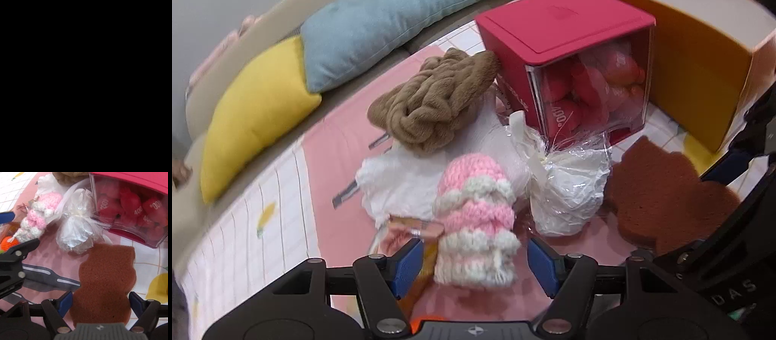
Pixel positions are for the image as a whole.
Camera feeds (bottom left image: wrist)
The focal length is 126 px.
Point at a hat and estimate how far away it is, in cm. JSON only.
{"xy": [39, 218], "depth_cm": 14.9}
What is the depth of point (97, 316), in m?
0.12
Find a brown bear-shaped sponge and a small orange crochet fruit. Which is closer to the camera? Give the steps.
Brown bear-shaped sponge: pixel (106, 278), depth ≈ 13.8 cm
Small orange crochet fruit: pixel (10, 244), depth ≈ 18.2 cm
Depths: 13.8 < 18.2
Closer: brown bear-shaped sponge
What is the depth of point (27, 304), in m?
0.08
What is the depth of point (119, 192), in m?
0.13
